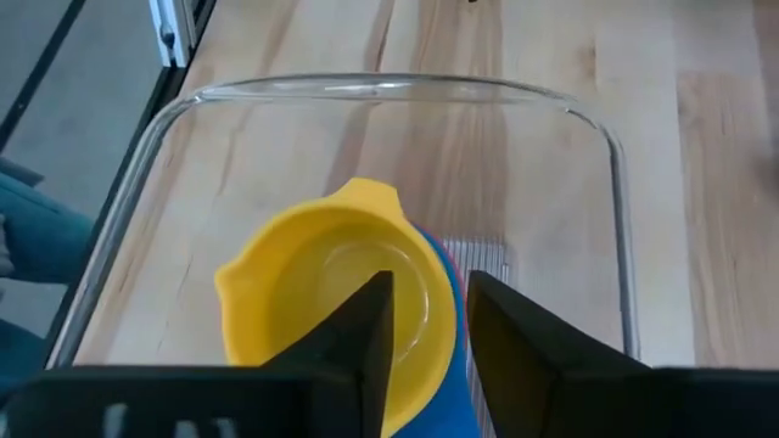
Q1. How far in the gripper's pointing direction does the basket at 379,85 lie beyond the fingertips? Report lengths in centimetres. Just the number.
A1. 17.6

Q2. Before approaching the basket at 379,85, how far must I move horizontally and vertically to be lined up? Report lengths in centimetres.
A2. left 2.2; up 4.9

